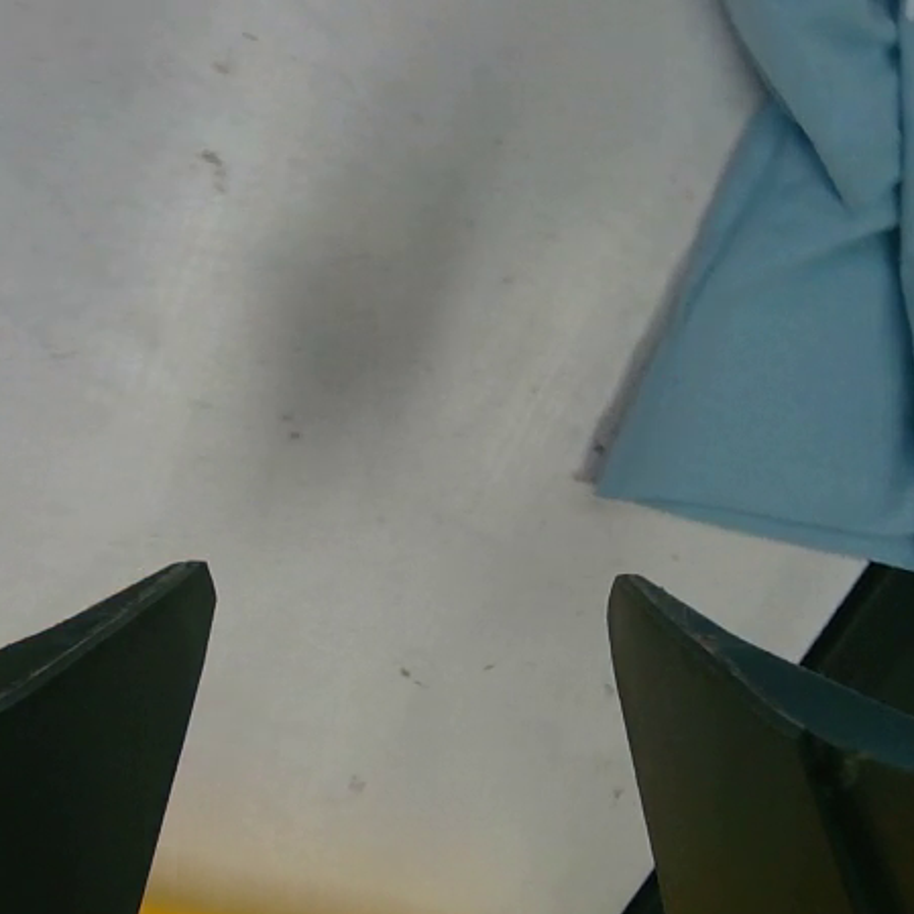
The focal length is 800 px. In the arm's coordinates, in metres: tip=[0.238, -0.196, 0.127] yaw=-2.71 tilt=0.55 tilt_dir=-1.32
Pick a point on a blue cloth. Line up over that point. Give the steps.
Blue cloth: at (866, 385)
Going straight down, the gripper lands at: (382, 425)
Offset right in the image ≈ 0.167 m
Offset up in the image ≈ 0.011 m
Image right, in the arm's axes = (cos(yaw), sin(yaw)) = (cos(-2.71), sin(-2.71)) = (-0.908, -0.418)
Image up, in the arm's axes = (-sin(yaw), cos(yaw)) = (0.418, -0.908)
Move = offset right · image right + offset up · image up = 0.167 · (-0.908, -0.418) + 0.011 · (0.418, -0.908) = (-0.147, -0.080) m
Goal = tip + move = (0.238, -0.196) + (-0.147, -0.080) = (0.091, -0.276) m
Distance to move = √((-0.147)² + (-0.080)²) = 0.167 m
Lined up before moving (within 0.02 m)? 0.167 ≥ 0.02, so no
